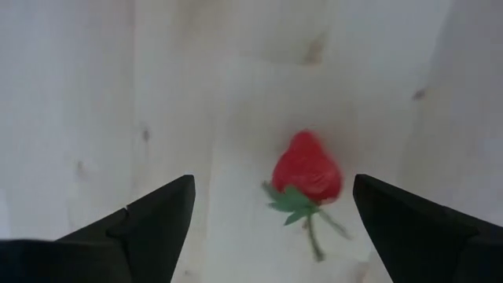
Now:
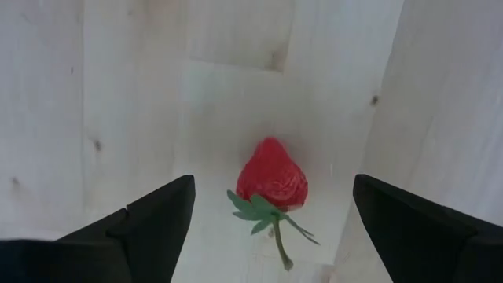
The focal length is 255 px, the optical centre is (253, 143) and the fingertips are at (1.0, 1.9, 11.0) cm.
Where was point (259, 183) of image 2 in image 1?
[293, 176]
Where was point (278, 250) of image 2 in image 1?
[311, 242]
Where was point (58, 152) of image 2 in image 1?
[113, 140]
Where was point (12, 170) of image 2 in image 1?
[76, 156]
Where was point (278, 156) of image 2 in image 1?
[311, 150]
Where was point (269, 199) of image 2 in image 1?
[302, 192]
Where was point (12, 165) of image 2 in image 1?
[76, 151]
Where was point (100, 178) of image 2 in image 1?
[148, 165]
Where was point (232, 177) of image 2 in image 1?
[268, 168]
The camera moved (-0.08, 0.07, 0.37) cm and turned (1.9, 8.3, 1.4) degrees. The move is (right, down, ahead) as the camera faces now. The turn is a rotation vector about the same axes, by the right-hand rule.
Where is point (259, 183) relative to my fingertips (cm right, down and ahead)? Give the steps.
Same point in image 1: (293, 176)
Lens distortion: small
With the camera's turn undone = (293, 176) rotated by (-1.9, -8.3, -1.4) degrees = (257, 184)
Shift in x = 257 - 259 = -2 px, too small to triangulate
Depth ≈ 10.2 cm
Right of the camera = (x - centre x) · depth / focal length = (259 - 253) · 10.2 / 255 = 0.2 cm
Down from the camera = (y - centre y) · depth / focal length = (183 - 143) · 10.2 / 255 = 1.6 cm
From the fingertips = (right, down, depth) - fingertips = (0.2, 1.6, 10.2) - (1.0, 1.9, 11.0) = (-0.8, -0.3, -0.8) cm
Is that point where the fingertips would close? yes
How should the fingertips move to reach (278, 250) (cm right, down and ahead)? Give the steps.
Same point in image 1: (311, 242)
Lens distortion: small
With the camera's turn undone = (311, 242) rotated by (-1.9, -8.3, -1.4) degrees = (276, 248)
Shift in x = 276 - 278 = -2 px, too small to triangulate
Depth ≈ 13.9 cm
Right of the camera = (x - centre x) · depth / focal length = (278 - 253) · 13.9 / 255 = 1.4 cm
Down from the camera = (y - centre y) · depth / focal length = (250 - 143) · 13.9 / 255 = 5.8 cm
From the fingertips = (right, down, depth) - fingertips = (1.4, 5.8, 13.9) - (1.0, 1.9, 11.0) = (0.4, 3.9, 2.9) cm
Is that point where the fingertips would close? no
